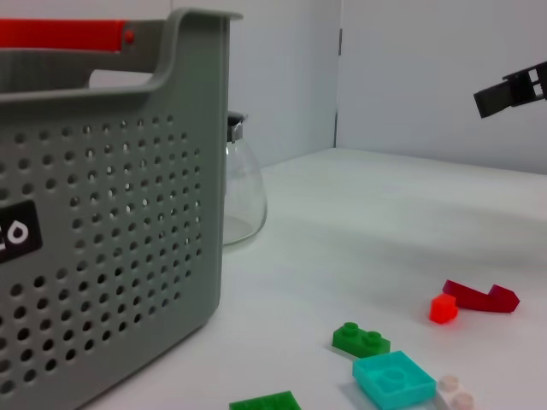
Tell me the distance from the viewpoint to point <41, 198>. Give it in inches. 8.4 in.
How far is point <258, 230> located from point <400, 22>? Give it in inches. 20.8 in.
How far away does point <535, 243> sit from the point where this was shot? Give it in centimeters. 49.8 cm.
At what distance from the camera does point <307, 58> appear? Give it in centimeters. 83.6 cm.
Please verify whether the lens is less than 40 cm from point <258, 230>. No.
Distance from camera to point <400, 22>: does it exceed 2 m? No.
